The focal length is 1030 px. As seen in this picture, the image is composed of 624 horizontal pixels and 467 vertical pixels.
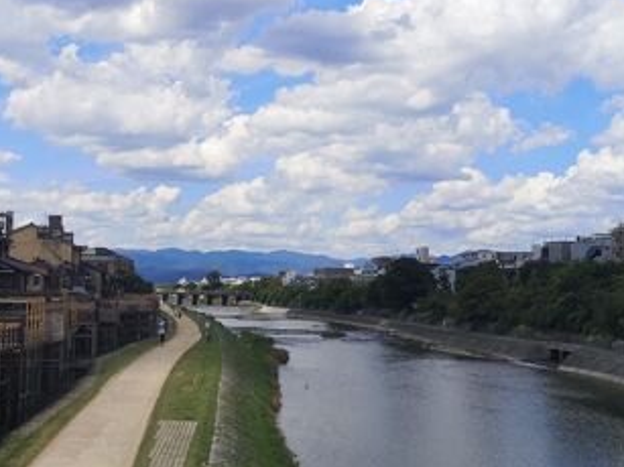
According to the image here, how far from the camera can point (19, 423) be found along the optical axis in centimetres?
3885

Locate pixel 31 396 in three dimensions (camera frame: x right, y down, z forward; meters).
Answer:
(-12.90, 7.53, 46.59)

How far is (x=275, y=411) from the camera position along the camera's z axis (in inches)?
1945

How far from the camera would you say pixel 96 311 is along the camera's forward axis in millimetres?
66309

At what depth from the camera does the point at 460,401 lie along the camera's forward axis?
56149mm

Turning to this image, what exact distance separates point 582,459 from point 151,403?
16.2 metres

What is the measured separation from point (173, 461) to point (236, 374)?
93.8ft

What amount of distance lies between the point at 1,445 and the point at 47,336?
17027 millimetres

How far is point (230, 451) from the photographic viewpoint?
30.5 metres

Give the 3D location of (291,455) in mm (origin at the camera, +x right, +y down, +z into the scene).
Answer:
(-738, 7769, 36109)

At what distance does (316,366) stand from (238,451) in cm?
4750

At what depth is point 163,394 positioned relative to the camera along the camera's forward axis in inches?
1655

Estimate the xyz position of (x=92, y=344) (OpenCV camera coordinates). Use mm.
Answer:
(-14106, 7124, 65332)

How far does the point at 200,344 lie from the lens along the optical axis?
7621cm

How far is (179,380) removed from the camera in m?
47.3

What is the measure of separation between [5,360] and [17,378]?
2.34 meters

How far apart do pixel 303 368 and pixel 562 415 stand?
2811 centimetres

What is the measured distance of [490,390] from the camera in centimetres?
6273
